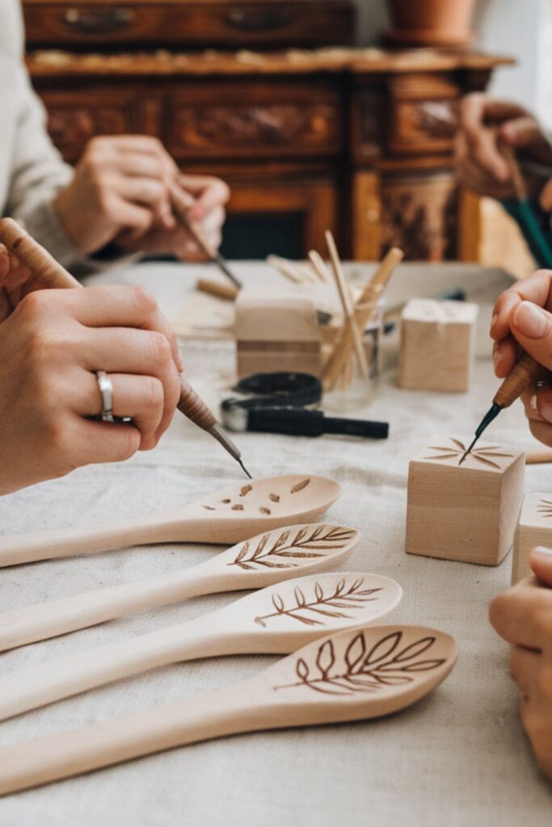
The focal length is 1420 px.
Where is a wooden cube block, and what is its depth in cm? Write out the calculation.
Location: (464, 501)
Endpoints: (440, 556), (489, 445)
Size in pixels = √((489 − 440)² + (556 − 445)²) = 121 px
Actual size ≈ 8.0 cm
Depth = focal length × actual size / size in pixels = 1420 × 8.0 / 121 = 93.9 cm
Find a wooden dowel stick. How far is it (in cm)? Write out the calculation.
Location: (347, 304)
Endpoints: (326, 230), (367, 380)
Size in pixels = √((367 − 326)² + (380 − 230)²) = 156 px
Actual size ≈ 12.8 cm
Depth = focal length × actual size / size in pixels = 1420 × 12.8 / 156 = 116.5 cm
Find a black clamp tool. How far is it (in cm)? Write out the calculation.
Location: (288, 409)
Endpoints: (226, 400), (388, 429)
Size in pixels = √((388 − 226)² + (429 − 400)²) = 165 px
Actual size ≈ 13.2 cm
Depth = focal length × actual size / size in pixels = 1420 × 13.2 / 165 = 113.6 cm
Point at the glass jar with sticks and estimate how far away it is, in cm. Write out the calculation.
Location: (356, 337)
Endpoints: (343, 410), (393, 248)
Size in pixels = √((393 − 343)² + (410 − 248)²) = 170 px
Actual size ≈ 14.3 cm
Depth = focal length × actual size / size in pixels = 1420 × 14.3 / 170 = 119.4 cm
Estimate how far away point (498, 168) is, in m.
1.61
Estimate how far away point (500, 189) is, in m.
1.64
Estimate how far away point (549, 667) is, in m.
0.77
